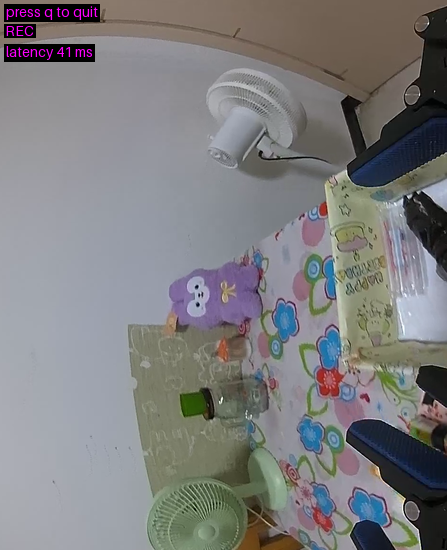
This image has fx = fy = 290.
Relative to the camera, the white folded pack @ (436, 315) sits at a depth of 9.5 inches.
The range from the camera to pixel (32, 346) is 22.9 inches.
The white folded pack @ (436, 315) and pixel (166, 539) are 22.9 inches apart.
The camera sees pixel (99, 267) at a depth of 26.9 inches.
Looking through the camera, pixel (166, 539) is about 14.7 inches away.
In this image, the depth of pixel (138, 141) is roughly 31.0 inches.
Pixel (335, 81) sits 42.3 inches from the camera.
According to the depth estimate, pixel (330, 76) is 41.4 inches from the camera.
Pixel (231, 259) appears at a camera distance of 31.7 inches.
